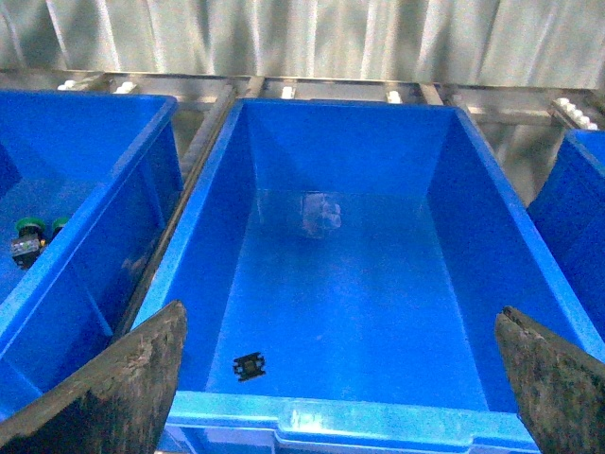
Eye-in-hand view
Question: What is the true 3D distance from the surface at (x=579, y=320) to the surface at (x=98, y=318) in meters? Answer in a sentence.
Answer: Between the surface at (x=579, y=320) and the surface at (x=98, y=318), the distance is 0.450 m.

Question: I'm trying to figure out if the surface at (x=578, y=154) or the surface at (x=98, y=318) is closer to the camera. Which? Answer in a sentence.
Answer: Comparing how far the surface at (x=578, y=154) and the surface at (x=98, y=318) are from the camera, the nearer is the surface at (x=98, y=318).

Question: The surface at (x=294, y=318) and the surface at (x=356, y=248): which one is nearer to the camera? Answer in a sentence.
Answer: In the comparison between the surface at (x=294, y=318) and the surface at (x=356, y=248), the closer to the camera is the surface at (x=294, y=318).

